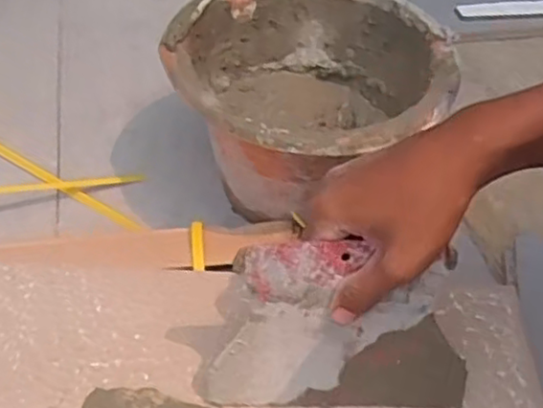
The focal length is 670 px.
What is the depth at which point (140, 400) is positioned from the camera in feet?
1.530

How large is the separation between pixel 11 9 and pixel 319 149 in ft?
1.928

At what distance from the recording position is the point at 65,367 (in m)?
0.484

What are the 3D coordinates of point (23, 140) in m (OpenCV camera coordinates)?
(-0.259, -0.066, 0.702)

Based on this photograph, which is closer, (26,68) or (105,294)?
(105,294)

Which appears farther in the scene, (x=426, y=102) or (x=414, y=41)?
(x=414, y=41)

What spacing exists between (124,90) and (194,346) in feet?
1.256

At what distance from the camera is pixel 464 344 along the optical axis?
50.0 centimetres

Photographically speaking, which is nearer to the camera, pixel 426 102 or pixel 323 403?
pixel 323 403

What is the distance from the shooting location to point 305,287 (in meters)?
0.416

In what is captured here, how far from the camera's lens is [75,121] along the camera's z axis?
736 millimetres

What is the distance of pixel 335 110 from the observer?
2.271 feet

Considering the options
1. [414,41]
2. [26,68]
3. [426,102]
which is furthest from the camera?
[26,68]

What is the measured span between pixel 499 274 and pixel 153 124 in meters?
0.376

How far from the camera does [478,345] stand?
49.9 cm

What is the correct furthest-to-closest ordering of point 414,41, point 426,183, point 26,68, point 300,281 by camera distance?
1. point 26,68
2. point 414,41
3. point 300,281
4. point 426,183

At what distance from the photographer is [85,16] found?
2.963 feet

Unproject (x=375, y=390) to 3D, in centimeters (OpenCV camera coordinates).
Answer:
(7.1, 12.6, 45.7)

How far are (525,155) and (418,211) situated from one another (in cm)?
6.5

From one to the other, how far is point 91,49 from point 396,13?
408mm

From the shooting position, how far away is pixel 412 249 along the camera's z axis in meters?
0.368

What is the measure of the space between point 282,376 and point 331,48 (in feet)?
1.182

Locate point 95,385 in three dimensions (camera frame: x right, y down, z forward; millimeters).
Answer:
(-124, 127, 475)
